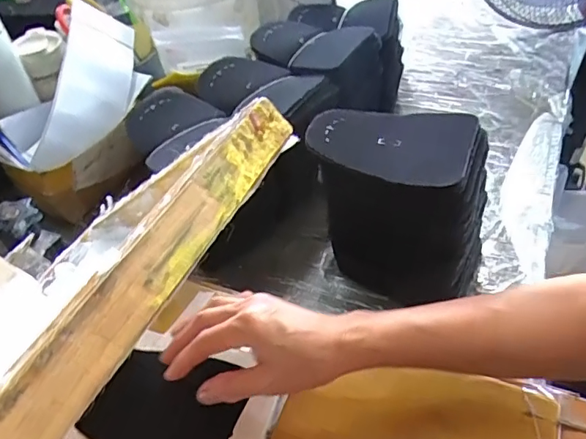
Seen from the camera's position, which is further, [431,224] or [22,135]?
[22,135]

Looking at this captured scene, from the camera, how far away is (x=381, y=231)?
480mm

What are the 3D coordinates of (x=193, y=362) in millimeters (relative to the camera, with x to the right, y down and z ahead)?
(-74, 106, 376)

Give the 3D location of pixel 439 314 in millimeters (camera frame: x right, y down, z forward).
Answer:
(106, 68, 366)

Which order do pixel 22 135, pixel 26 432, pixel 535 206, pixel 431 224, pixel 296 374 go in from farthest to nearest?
pixel 22 135 > pixel 535 206 > pixel 431 224 > pixel 296 374 > pixel 26 432

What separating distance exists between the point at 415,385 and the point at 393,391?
0.018 metres

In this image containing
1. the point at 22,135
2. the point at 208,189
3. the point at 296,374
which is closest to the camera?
the point at 208,189

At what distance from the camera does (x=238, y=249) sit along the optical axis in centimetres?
60.1

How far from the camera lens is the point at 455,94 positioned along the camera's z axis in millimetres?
784

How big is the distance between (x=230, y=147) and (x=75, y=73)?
17.17 inches

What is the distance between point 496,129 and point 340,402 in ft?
1.574

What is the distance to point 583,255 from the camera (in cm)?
89.3

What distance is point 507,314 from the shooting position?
1.152 feet

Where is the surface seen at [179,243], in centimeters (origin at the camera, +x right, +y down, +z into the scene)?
(-5.6, 1.2, 25.2)

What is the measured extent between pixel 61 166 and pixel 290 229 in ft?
0.948

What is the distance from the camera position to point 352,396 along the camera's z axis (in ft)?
1.337

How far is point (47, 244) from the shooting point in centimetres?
47.9

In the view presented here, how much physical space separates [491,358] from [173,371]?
0.230 meters

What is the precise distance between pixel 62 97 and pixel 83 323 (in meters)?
0.490

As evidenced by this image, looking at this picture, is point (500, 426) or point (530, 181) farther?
point (530, 181)

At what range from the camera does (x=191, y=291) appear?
0.505 metres

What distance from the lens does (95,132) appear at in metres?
0.633

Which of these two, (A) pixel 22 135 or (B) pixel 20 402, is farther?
(A) pixel 22 135
